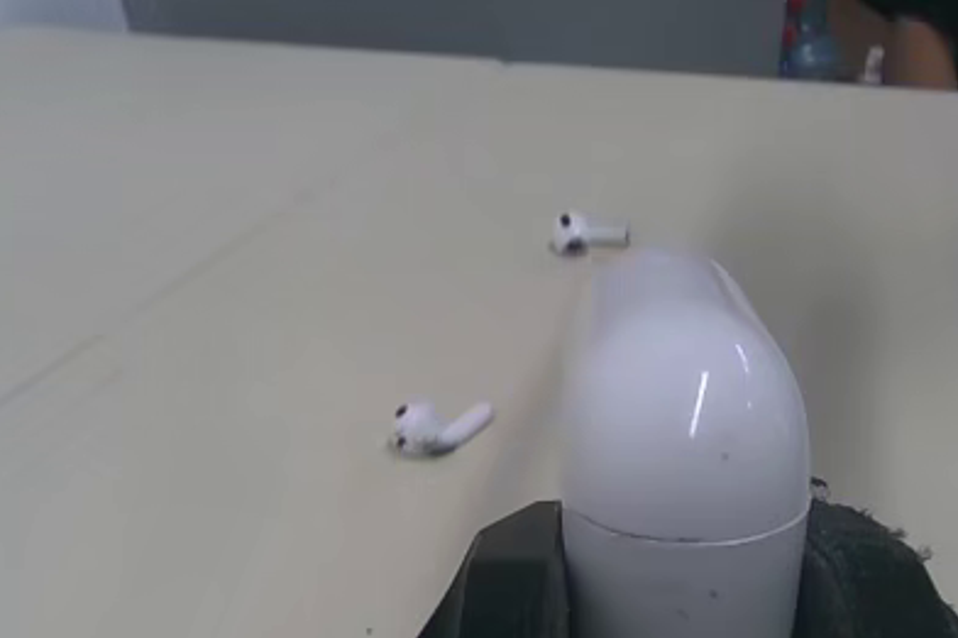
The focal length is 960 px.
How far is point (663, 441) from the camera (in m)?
0.073
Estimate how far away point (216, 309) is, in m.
0.329
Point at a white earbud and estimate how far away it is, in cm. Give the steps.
Pixel: (421, 433)
Edges: (394, 429), (482, 429)
Size in the image = 482 - 394 = 88 px
True size ~ 2.3 cm
Distance from the camera = focal length * true size / size in the image = 960 * 2.3 / 88 = 25.1 cm
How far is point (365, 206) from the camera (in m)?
0.403
